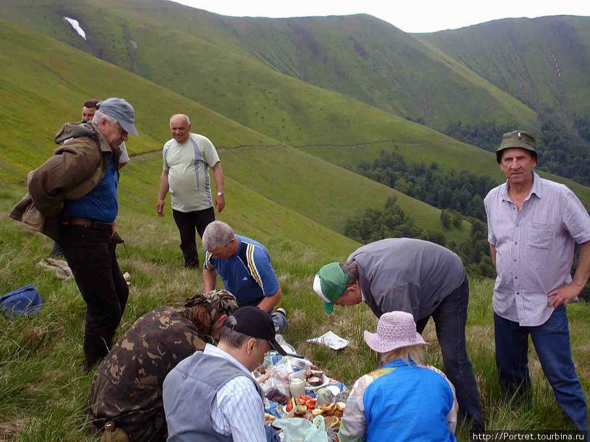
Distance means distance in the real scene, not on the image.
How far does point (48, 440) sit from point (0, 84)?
5171cm

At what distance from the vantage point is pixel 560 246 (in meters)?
3.86

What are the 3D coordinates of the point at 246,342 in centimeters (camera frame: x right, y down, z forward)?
(-30, 76, 293)

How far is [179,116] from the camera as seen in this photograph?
752cm

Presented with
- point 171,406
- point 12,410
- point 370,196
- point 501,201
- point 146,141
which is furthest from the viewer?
point 370,196

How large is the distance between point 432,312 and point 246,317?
1868mm

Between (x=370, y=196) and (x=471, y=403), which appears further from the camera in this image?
(x=370, y=196)

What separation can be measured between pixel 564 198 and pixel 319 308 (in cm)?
399

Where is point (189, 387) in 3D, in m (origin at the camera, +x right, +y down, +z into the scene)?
(-0.61, 0.96, 2.69)

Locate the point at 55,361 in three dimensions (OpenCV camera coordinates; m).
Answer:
(-2.21, 1.29, 4.31)

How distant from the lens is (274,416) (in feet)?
13.8

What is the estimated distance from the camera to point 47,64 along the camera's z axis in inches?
2975

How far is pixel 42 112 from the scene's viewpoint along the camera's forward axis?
4259 cm

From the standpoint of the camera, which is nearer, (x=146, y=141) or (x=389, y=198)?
(x=146, y=141)

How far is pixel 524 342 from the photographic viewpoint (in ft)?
13.8

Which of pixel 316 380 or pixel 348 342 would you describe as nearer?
pixel 316 380

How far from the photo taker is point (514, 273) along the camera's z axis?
4.00m

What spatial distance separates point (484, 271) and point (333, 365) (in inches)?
2550

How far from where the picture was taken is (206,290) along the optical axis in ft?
19.7

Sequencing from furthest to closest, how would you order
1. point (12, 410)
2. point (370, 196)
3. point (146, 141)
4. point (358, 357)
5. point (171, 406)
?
point (370, 196) > point (146, 141) > point (358, 357) > point (12, 410) > point (171, 406)

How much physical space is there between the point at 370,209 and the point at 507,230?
69651 millimetres

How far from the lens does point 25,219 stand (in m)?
4.01

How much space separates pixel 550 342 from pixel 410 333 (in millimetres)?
1628
